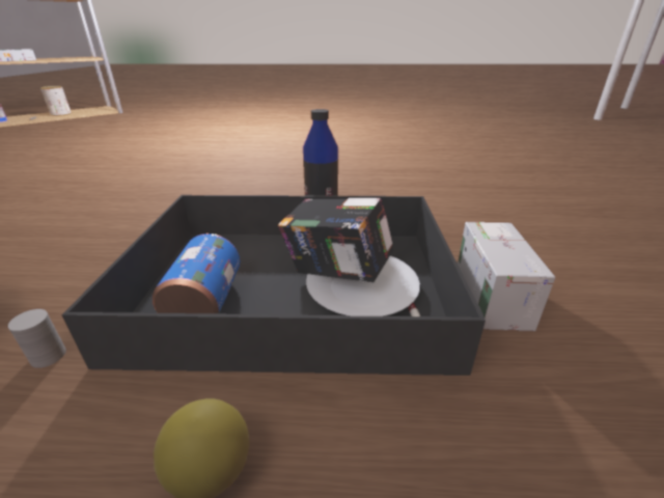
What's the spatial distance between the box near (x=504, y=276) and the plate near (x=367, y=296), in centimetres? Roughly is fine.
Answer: 17 centimeters
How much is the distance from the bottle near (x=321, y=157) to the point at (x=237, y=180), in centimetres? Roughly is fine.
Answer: 35 centimeters
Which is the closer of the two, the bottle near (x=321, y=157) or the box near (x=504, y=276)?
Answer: The box
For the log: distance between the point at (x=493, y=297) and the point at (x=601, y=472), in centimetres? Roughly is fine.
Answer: 17 centimeters
